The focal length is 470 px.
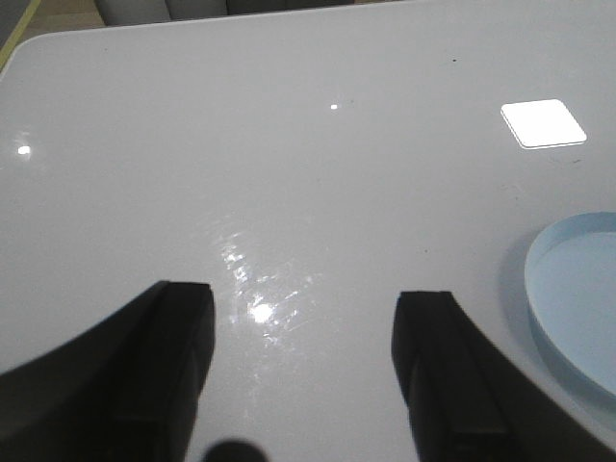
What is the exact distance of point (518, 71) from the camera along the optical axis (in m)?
0.622

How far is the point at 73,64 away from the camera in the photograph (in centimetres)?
67.5

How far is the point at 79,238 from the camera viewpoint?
1.529 feet

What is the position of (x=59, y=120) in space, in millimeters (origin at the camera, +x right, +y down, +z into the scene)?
(-310, -110, 591)

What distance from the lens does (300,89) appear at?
616 mm

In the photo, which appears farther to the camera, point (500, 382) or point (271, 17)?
point (271, 17)

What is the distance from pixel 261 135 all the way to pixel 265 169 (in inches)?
2.38

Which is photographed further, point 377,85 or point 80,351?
point 377,85

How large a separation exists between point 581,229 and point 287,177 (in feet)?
0.952

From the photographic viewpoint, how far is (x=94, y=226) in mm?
475

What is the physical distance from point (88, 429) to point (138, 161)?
0.499m

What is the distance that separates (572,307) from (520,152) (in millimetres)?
192

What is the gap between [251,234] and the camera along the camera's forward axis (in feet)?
1.509

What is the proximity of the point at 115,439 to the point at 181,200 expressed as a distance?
16.97 inches

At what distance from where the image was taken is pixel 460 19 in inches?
28.24

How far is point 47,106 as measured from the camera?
612mm

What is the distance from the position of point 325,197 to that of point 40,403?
426mm

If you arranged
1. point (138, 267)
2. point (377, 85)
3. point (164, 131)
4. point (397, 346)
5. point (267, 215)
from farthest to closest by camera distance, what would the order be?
point (377, 85)
point (164, 131)
point (267, 215)
point (138, 267)
point (397, 346)

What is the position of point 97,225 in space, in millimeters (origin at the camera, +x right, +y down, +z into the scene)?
(-211, 16, 476)

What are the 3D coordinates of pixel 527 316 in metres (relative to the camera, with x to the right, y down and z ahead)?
(0.181, 0.088, 0.392)

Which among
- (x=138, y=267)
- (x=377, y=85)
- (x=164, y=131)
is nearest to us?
(x=138, y=267)

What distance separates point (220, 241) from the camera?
1.496ft
